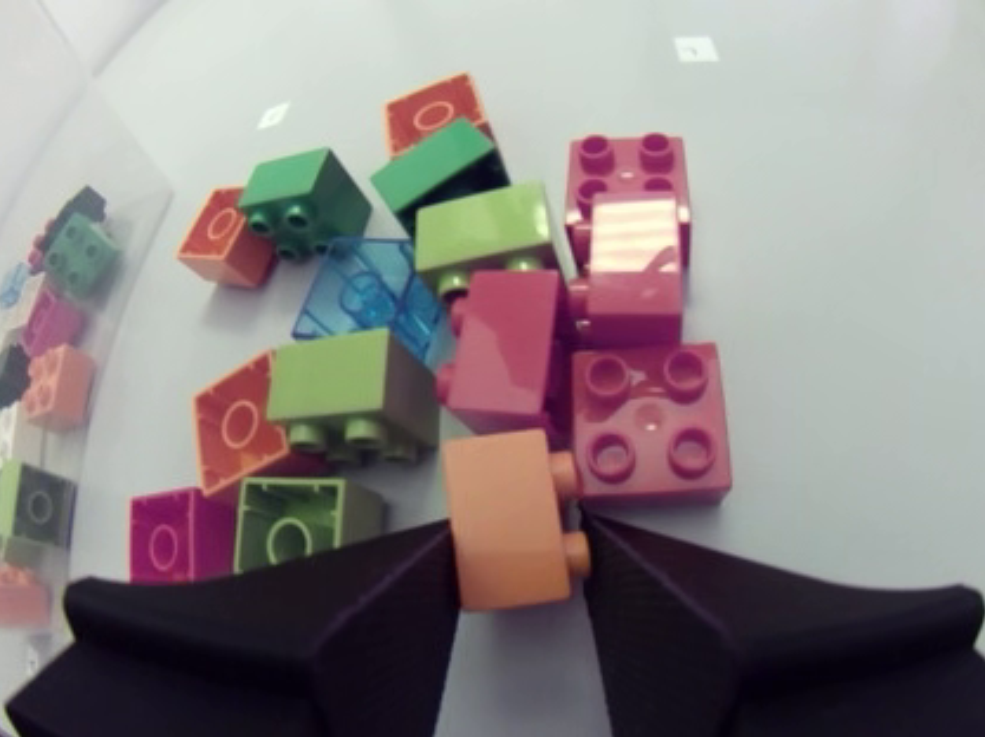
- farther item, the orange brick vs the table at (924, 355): the table
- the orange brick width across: 2 cm
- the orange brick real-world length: 3 cm
